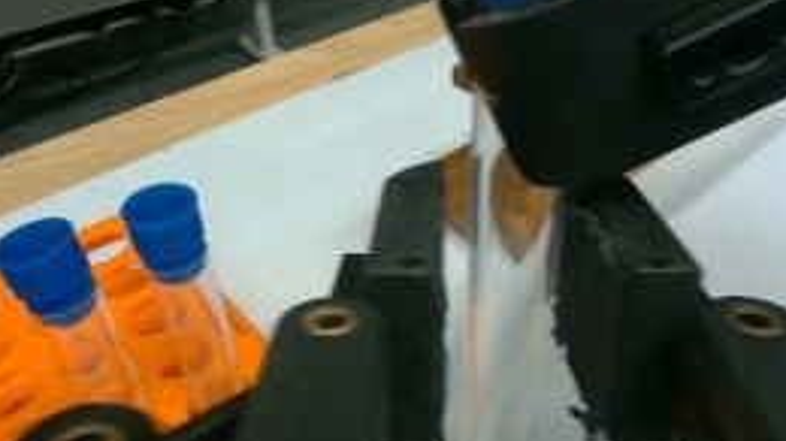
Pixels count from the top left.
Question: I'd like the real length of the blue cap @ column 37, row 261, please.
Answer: 2.2cm

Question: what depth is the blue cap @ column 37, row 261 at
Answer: 13.0cm

